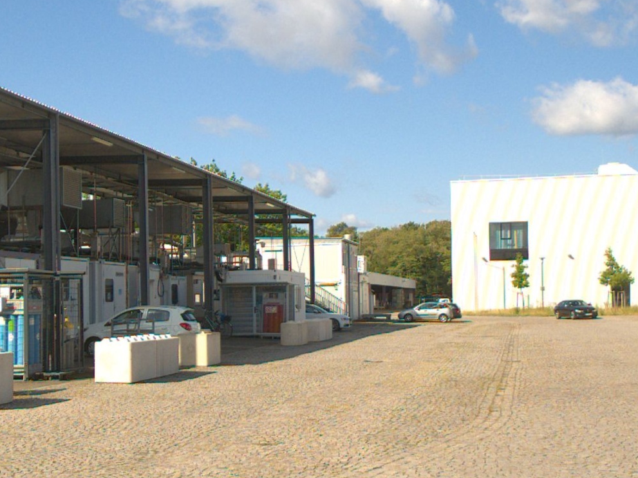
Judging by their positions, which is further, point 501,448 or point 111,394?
point 111,394

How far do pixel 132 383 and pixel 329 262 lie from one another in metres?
54.6

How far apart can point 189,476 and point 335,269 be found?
65.2 meters

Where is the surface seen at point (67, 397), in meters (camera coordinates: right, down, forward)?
(-4.36, 2.64, 17.73)

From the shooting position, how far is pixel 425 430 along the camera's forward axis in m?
13.4

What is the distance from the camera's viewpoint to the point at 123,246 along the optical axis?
46258mm

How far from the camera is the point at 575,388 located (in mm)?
19229

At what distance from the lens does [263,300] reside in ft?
147

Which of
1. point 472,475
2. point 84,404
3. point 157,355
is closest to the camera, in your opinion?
point 472,475

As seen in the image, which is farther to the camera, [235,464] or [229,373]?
[229,373]

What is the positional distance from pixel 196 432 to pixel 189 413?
77.1 inches

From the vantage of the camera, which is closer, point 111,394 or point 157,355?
point 111,394

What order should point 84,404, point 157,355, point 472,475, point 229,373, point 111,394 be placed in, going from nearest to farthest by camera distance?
point 472,475
point 84,404
point 111,394
point 157,355
point 229,373

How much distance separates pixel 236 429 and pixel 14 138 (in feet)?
77.3

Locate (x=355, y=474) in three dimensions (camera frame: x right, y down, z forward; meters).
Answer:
(0.34, 2.15, 9.95)

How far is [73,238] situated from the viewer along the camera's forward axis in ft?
135

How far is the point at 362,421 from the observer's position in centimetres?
1475

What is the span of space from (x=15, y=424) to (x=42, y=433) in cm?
109

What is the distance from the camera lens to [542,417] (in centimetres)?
1438

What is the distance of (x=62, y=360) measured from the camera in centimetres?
2299

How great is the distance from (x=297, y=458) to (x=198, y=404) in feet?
19.5

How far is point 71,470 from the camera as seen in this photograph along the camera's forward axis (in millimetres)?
10186

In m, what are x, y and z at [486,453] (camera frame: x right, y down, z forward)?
(1.73, 2.14, 11.00)
